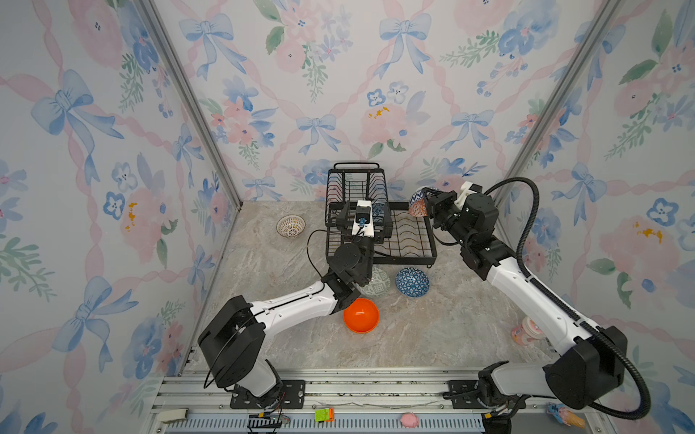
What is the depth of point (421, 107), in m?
0.929
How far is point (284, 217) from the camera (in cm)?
110.4
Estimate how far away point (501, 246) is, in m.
0.571
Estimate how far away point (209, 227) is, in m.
1.034
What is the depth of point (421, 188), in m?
1.201
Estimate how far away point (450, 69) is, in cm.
83.6
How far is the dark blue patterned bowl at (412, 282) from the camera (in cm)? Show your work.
Opposite edges: (394, 282), (429, 282)
True size ≈ 11.9 cm
Size in pixels = 429 - 394 = 35 px
Focal length ≈ 270 px
Distance from the camera = focal length · true size / size in pixels = 270 · 11.9 / 35 = 91.8 cm
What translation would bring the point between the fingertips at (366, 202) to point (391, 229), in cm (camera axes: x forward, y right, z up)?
-4.4, 5.8, -7.0
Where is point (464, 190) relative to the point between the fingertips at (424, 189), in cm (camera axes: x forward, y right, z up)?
-6.1, 8.6, -1.1
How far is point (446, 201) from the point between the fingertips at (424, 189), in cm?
10.7
